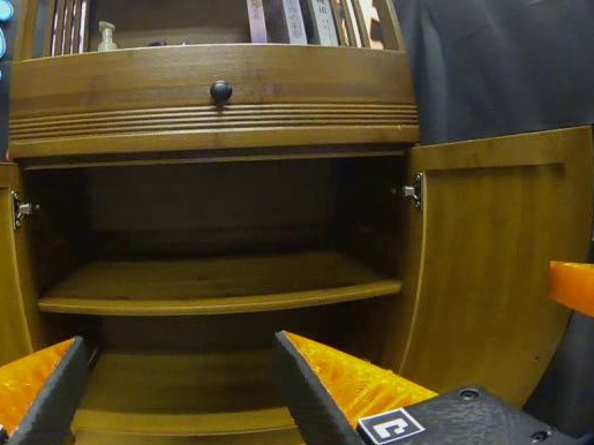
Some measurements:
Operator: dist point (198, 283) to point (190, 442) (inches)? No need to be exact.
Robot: About 13 in
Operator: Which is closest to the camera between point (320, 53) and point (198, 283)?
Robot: Point (320, 53)
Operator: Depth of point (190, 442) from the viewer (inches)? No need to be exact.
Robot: About 20 in
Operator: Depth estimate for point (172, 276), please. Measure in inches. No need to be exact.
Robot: About 23 in
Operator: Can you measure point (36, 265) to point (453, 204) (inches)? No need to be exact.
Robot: About 21 in
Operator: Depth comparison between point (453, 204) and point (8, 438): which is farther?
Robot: Point (453, 204)
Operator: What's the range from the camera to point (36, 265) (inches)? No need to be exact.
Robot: About 16 in
